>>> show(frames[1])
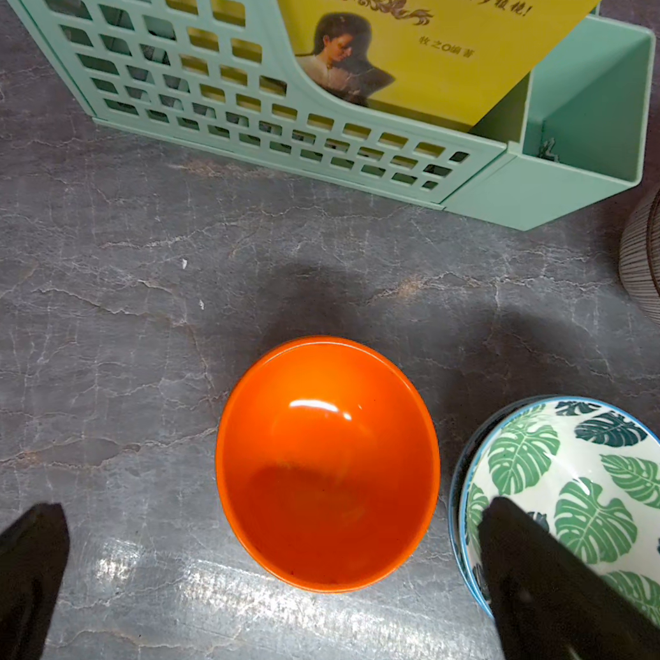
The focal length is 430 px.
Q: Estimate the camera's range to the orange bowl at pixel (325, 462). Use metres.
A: 0.254 m
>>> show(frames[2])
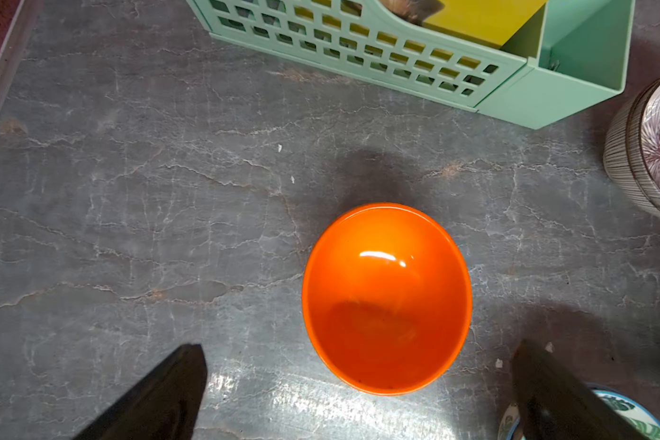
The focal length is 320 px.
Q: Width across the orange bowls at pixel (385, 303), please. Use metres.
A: 0.111 m
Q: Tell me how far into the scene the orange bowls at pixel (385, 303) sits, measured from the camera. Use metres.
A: 0.249 m
